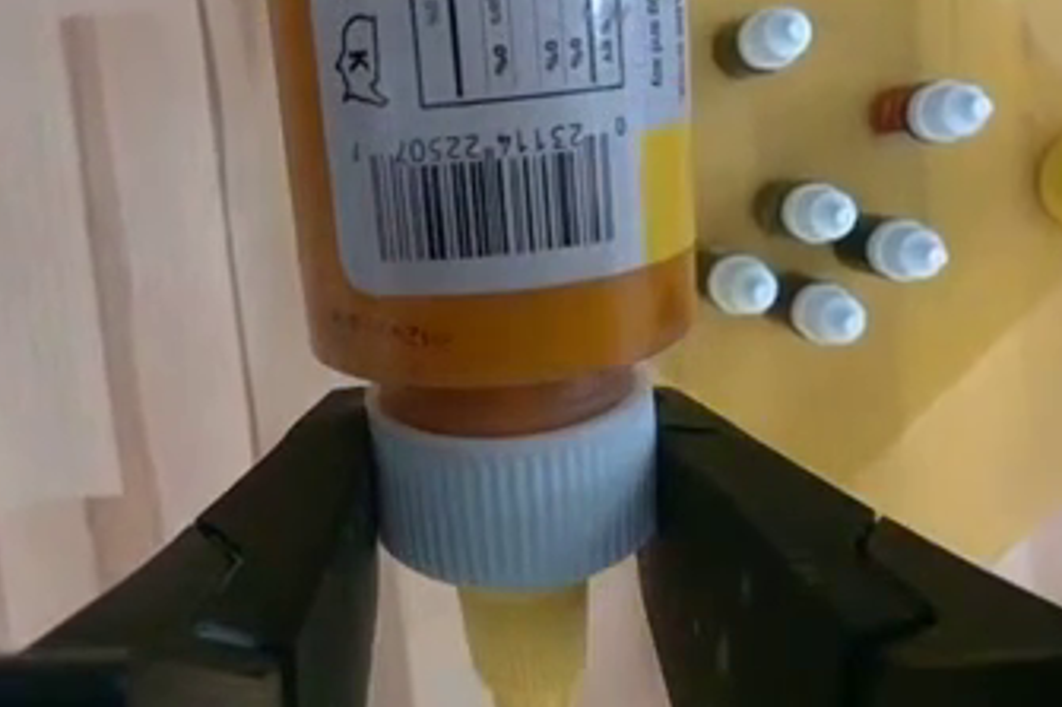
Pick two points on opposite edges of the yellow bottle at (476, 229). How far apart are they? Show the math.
True span ≈ 3.1 cm
Edge pixels: (298, 238), (687, 220)
Span in pixels = √((687 − 298)² + (238 − 220)²) = 389 px
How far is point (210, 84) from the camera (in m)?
0.329
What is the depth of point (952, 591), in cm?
6.5
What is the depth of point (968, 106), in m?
0.296
